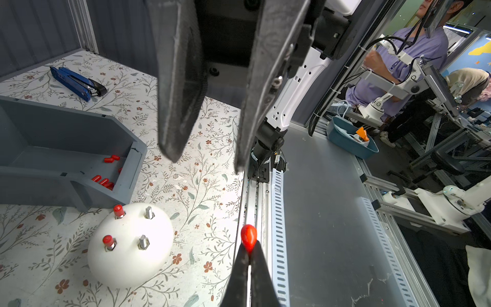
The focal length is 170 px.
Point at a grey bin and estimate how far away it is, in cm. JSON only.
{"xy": [57, 142], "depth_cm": 38.6}
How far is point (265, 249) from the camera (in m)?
0.41
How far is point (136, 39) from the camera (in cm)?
69.7
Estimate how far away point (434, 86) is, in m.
0.47
